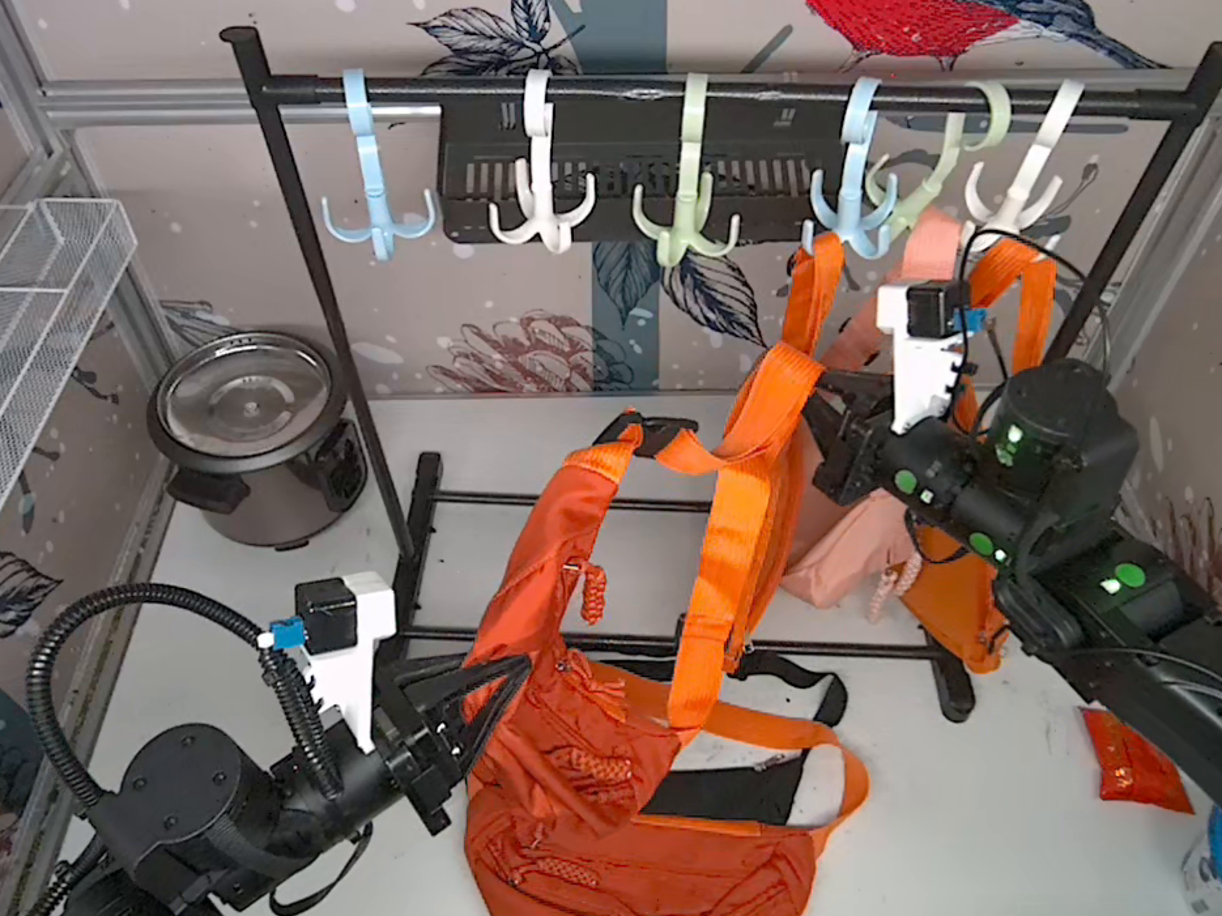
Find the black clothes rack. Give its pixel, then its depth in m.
(1108, 79), 0.936 m
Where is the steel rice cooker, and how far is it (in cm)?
(256, 434), 98.4 cm
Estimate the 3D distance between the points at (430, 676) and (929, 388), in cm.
35.1
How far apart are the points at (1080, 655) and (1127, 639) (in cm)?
2.9
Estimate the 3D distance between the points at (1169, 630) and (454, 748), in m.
0.39
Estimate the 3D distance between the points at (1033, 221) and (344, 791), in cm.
62.3
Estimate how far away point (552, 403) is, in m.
1.27
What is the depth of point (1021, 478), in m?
0.52
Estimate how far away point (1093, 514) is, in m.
0.52
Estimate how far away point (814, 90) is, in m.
0.61
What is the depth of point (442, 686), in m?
0.54
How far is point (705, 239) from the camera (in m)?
0.71
